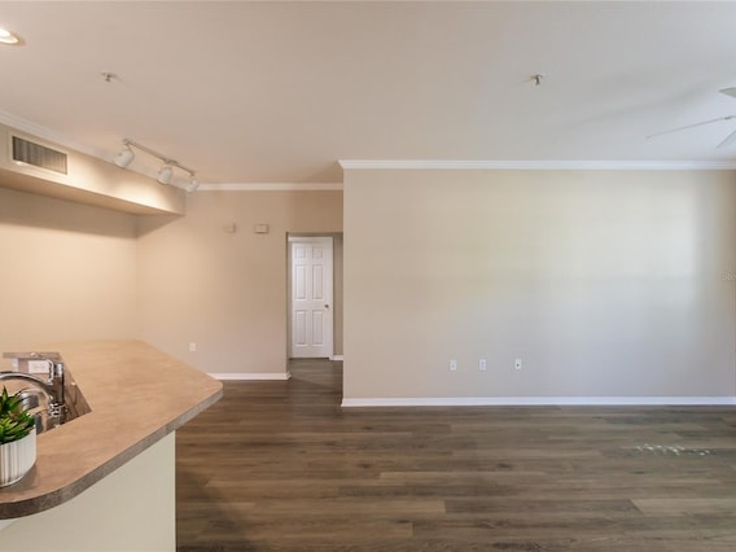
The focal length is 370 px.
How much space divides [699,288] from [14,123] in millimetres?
6541

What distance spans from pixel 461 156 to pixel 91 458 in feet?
12.4

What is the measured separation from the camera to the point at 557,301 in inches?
161

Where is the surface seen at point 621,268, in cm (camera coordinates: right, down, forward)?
(273, -8, 411)

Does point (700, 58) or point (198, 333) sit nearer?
point (700, 58)

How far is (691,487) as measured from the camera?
2.59m

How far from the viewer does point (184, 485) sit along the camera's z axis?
248 cm

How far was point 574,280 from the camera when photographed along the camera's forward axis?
4090 mm

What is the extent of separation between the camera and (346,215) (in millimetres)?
3945

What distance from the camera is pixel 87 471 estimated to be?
84 cm

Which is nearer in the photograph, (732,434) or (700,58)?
(700,58)

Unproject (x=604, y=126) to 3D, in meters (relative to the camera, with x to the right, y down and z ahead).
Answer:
(1.91, -1.21, 3.07)

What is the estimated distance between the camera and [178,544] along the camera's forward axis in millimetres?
1947

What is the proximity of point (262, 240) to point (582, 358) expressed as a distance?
13.4ft

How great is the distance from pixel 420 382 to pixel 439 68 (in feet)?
9.90

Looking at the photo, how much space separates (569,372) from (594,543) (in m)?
2.30

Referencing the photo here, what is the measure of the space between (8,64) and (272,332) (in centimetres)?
364

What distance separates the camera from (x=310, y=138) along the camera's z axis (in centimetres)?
321

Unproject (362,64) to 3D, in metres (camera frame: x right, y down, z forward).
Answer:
(-0.04, -1.19, 2.07)

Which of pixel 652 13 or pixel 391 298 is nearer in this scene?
pixel 652 13

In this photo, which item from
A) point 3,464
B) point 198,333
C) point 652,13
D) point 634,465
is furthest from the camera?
point 198,333

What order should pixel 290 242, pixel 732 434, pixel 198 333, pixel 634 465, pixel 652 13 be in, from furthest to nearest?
pixel 290 242, pixel 198 333, pixel 732 434, pixel 634 465, pixel 652 13

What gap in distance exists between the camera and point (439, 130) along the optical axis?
311cm
